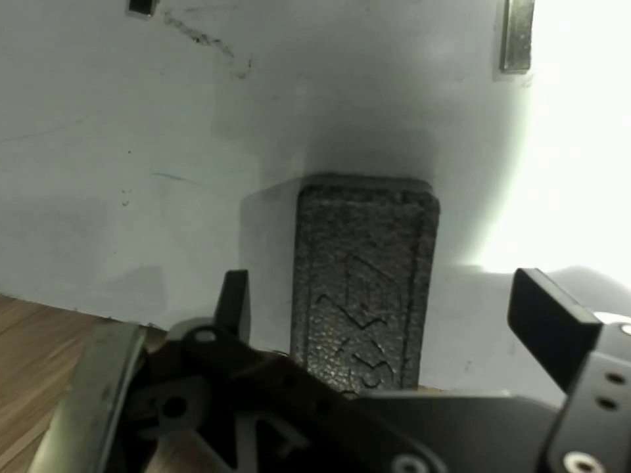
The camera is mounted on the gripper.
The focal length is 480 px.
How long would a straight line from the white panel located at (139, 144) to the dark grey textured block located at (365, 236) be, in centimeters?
Close to 10.6 centimeters.

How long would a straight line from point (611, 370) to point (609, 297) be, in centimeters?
Close to 11.2 centimeters.

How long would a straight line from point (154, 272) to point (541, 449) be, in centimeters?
Close to 17.4 centimeters.

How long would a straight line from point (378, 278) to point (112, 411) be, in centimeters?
Close to 10.8 centimeters.

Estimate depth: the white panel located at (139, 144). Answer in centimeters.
Approximately 20.3 centimeters.

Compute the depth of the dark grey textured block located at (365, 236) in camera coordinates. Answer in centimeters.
Around 17.3 centimeters.

